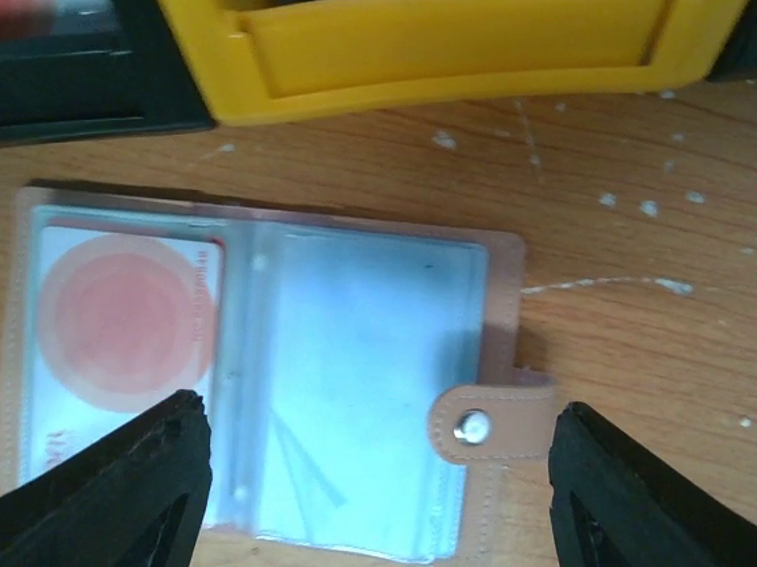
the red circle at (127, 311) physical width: 5.3 centimetres.
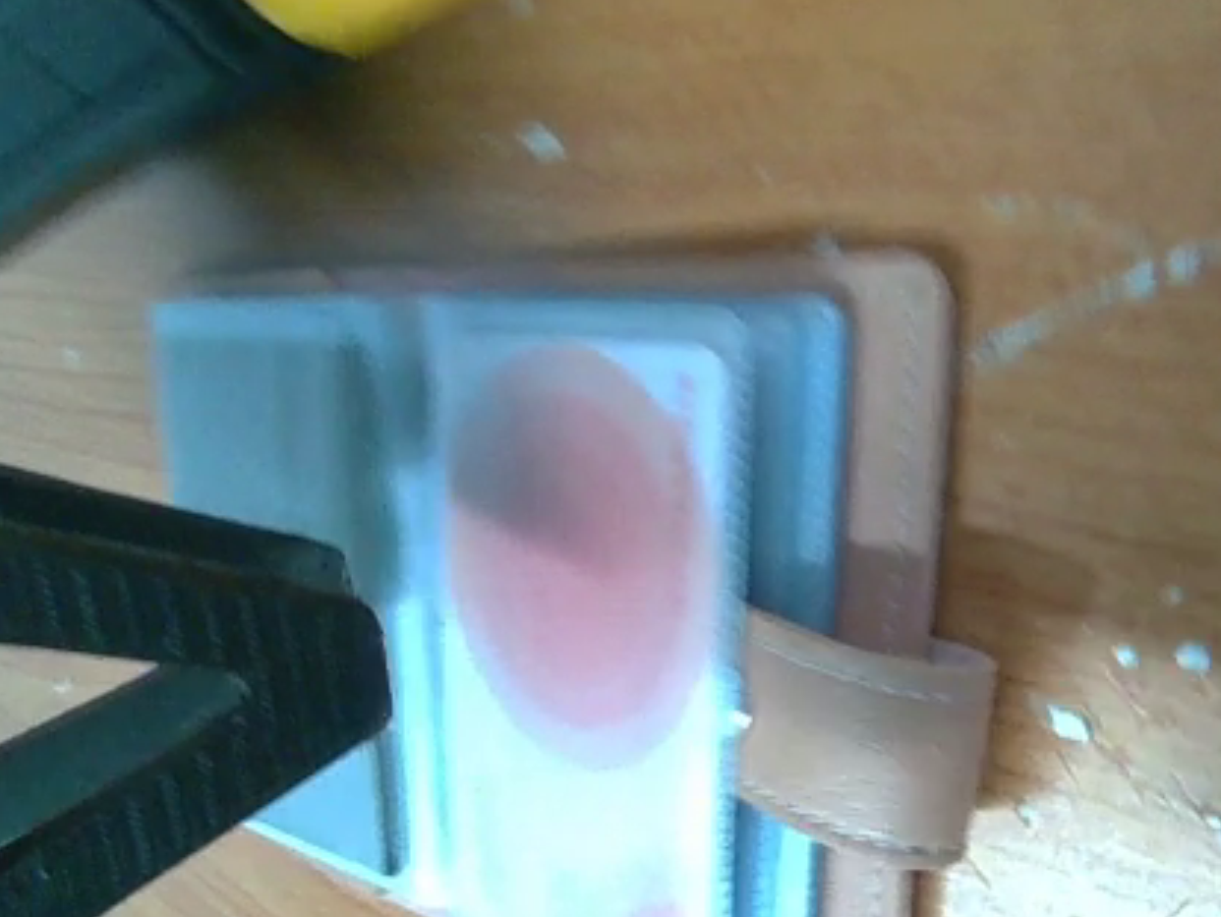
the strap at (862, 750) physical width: 2.5 centimetres.
